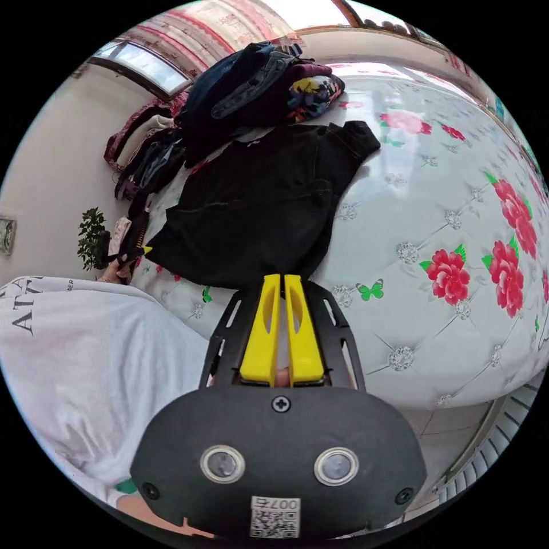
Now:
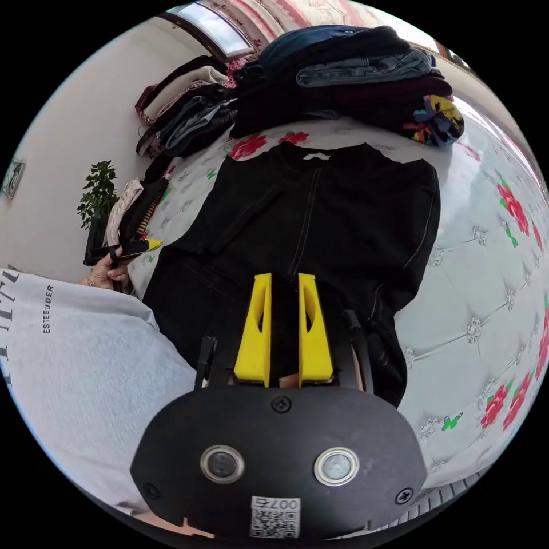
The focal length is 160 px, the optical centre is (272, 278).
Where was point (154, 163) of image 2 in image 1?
[133, 202]
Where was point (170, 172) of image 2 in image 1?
[148, 206]
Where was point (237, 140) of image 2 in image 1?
[191, 169]
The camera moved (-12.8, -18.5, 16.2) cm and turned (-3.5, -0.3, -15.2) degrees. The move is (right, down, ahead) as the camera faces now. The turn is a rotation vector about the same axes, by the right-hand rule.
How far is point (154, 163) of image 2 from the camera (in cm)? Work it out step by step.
Match in image 1: (133, 202)
Lens distortion: too large to triangulate
Depth: about 86.2 cm
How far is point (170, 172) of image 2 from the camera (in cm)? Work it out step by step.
Match in image 1: (148, 206)
Lens distortion: too large to triangulate
Depth: about 81.0 cm
